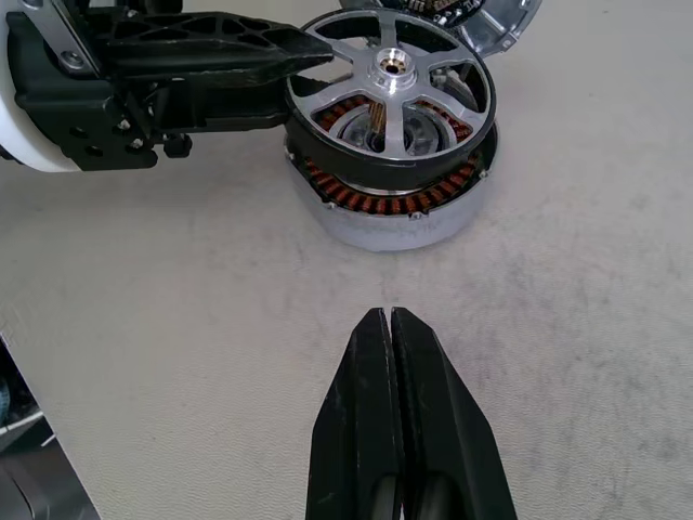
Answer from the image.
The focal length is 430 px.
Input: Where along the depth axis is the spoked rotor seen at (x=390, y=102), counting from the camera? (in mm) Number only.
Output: 155
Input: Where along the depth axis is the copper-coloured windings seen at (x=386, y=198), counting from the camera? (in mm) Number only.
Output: 175
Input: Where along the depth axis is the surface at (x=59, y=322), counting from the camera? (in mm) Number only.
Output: 185
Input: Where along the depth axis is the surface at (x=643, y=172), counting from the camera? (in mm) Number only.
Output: 206
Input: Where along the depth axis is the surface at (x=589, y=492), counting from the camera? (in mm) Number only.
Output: 139
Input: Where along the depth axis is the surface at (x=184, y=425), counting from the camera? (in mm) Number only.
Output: 158
